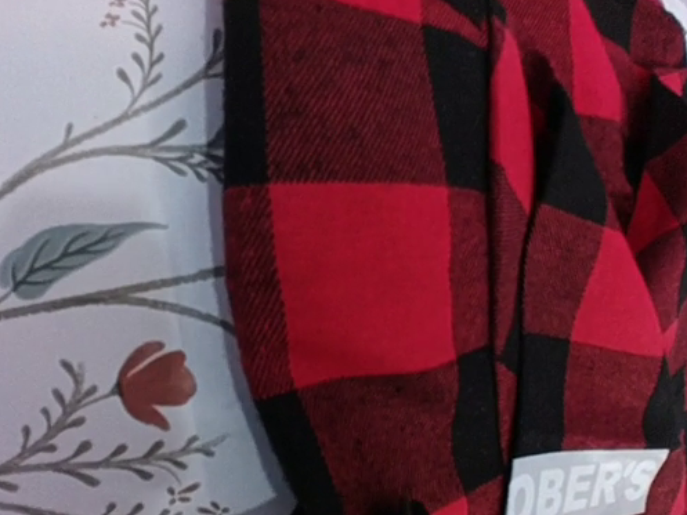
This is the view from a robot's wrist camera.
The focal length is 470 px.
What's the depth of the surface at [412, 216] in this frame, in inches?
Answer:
The depth is 3.5 in.
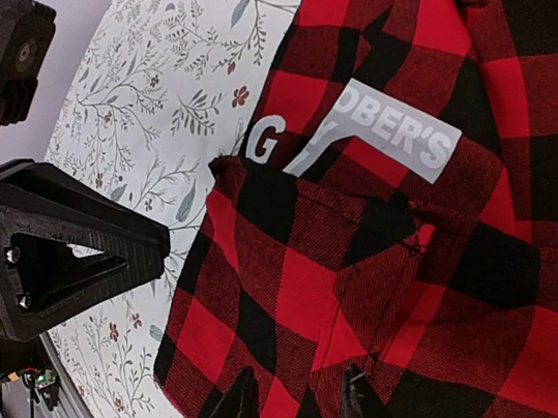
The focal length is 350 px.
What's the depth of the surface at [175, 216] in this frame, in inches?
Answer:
The depth is 10.7 in.
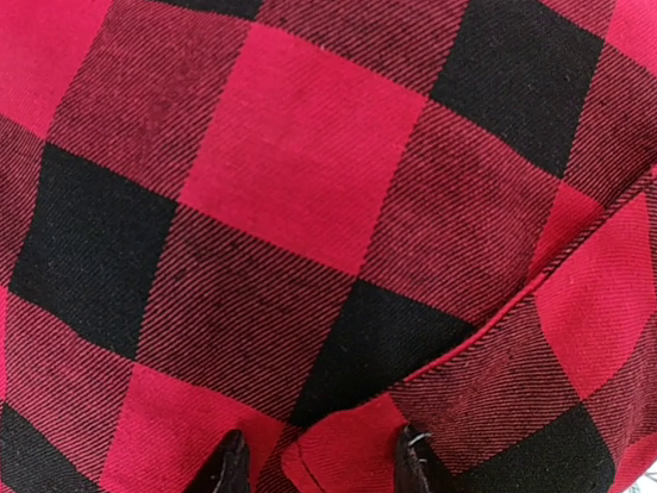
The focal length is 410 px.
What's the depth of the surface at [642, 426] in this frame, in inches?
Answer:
The depth is 3.7 in.
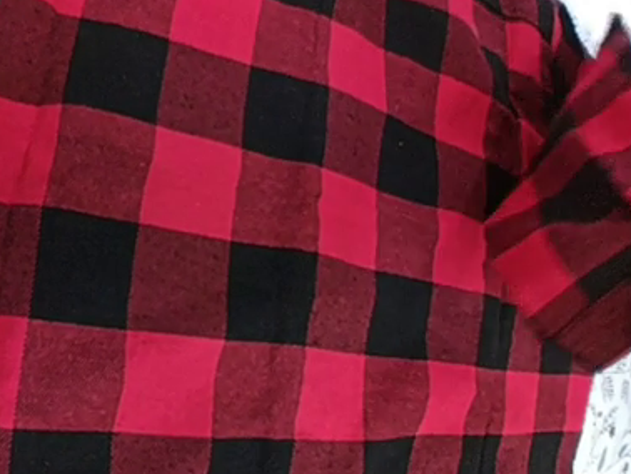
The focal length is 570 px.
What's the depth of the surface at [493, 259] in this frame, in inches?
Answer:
The depth is 12.6 in.
